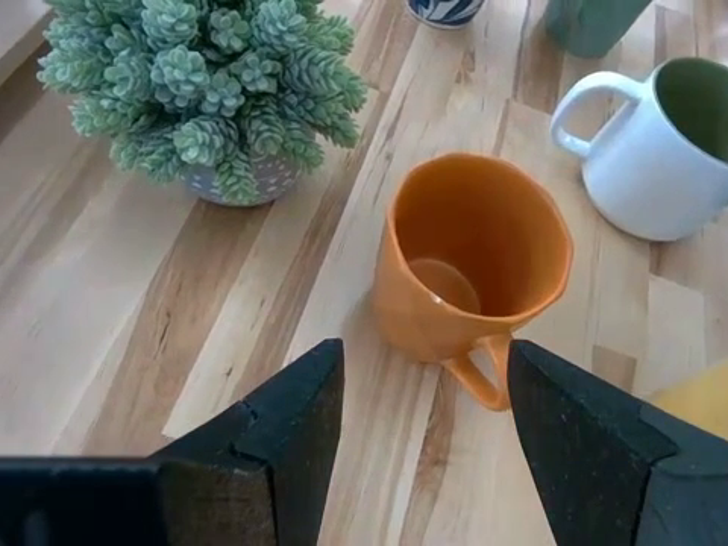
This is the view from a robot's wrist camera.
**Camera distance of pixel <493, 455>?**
roughly 0.270 meters

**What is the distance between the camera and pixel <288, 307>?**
roughly 0.292 meters

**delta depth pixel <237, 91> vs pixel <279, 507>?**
roughly 0.153 meters

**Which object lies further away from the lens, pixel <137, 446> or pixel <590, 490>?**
pixel <137, 446>

